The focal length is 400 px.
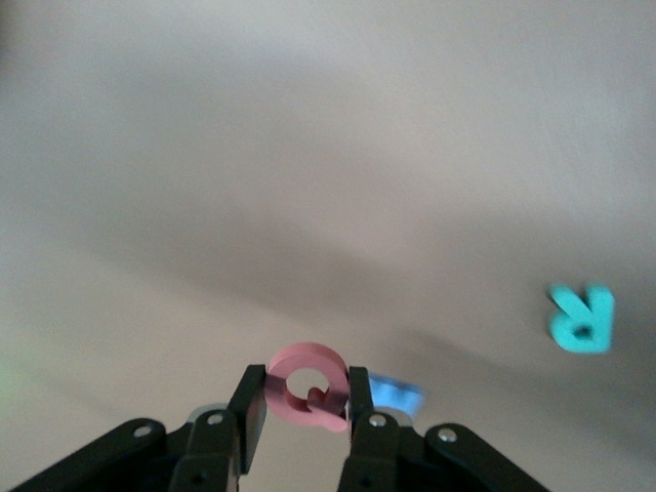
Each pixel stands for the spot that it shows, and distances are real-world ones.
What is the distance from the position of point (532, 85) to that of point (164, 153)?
0.618ft

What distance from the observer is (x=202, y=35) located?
195mm

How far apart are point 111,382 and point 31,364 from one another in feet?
0.216

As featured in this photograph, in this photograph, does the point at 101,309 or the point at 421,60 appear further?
the point at 101,309

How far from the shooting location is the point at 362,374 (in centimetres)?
15.2

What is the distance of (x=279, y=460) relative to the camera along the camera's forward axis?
0.272 m

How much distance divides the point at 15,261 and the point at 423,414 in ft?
0.932

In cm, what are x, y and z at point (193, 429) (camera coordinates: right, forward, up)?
(-3.9, 11.2, -5.1)

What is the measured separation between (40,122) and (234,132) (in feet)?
0.393

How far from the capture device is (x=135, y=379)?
0.903 feet

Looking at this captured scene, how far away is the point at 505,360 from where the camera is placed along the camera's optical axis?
0.220 m

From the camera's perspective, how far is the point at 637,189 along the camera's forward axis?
0.593 feet

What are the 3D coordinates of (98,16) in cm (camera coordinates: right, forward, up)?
(-11.9, 20.2, 12.0)

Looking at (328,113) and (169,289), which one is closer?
(328,113)

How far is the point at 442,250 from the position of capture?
0.681 feet

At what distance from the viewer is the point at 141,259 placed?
0.245 meters
